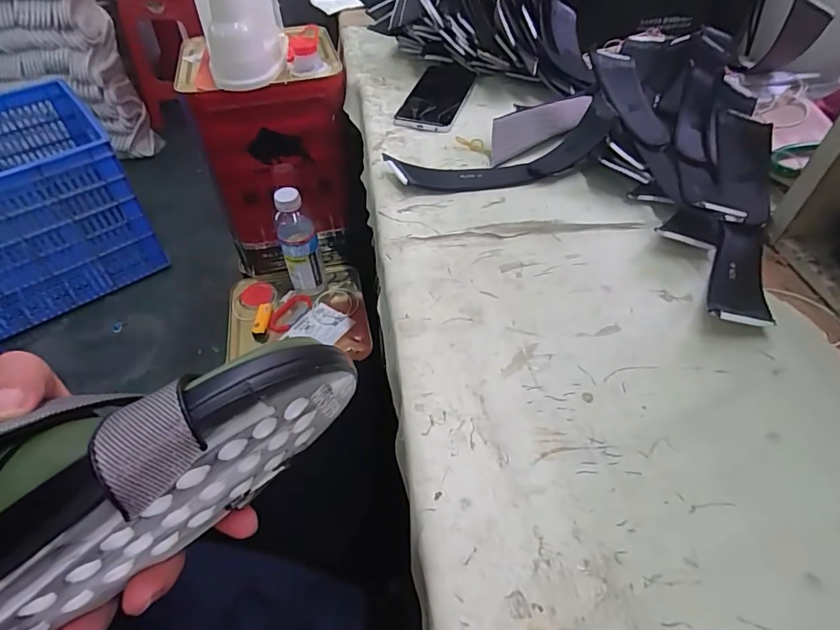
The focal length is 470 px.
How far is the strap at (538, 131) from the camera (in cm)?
54.0
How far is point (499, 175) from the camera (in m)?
0.481
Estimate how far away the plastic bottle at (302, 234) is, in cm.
81.4
